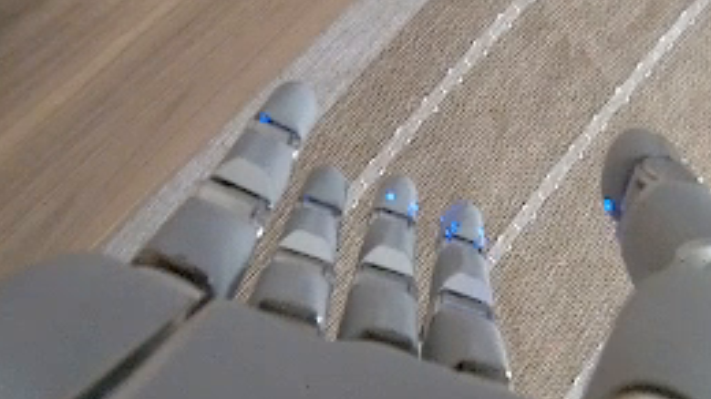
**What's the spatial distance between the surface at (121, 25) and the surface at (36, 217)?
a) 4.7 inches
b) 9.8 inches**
a) 4.7 inches

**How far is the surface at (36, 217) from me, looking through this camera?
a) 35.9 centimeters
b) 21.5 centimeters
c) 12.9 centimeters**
a) 35.9 centimeters

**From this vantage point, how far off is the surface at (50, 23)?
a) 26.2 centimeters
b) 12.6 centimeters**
a) 26.2 centimeters

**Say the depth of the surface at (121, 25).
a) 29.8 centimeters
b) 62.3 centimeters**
a) 29.8 centimeters

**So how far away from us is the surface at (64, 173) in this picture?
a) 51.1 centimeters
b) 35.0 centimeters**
b) 35.0 centimeters

